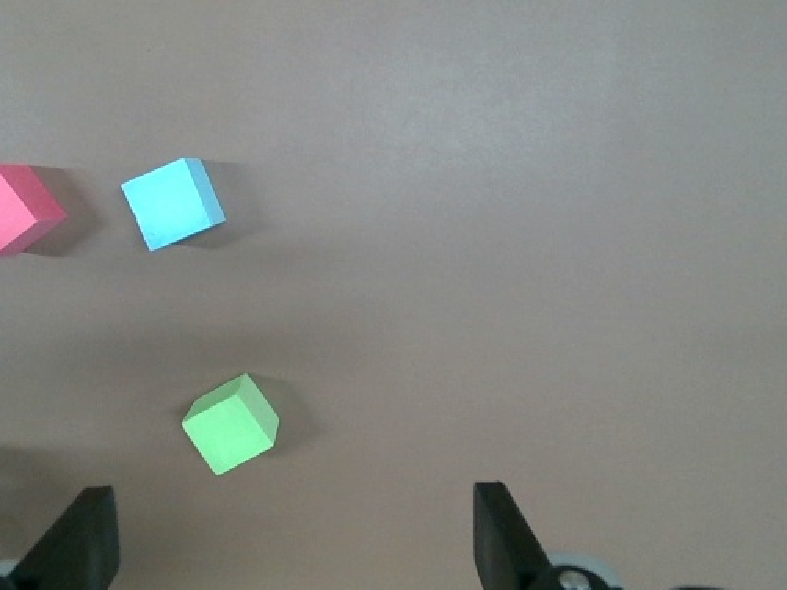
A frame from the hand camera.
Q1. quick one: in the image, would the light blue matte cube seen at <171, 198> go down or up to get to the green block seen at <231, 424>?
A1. Down

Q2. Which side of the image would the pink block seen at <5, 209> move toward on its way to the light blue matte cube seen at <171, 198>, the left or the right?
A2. Right

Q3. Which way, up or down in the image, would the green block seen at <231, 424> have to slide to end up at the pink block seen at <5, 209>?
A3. Up

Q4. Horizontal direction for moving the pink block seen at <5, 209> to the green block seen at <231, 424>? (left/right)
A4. Right

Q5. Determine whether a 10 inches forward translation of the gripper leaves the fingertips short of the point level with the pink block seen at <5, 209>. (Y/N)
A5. Y

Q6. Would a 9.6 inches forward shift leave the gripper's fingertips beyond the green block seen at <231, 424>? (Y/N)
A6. N

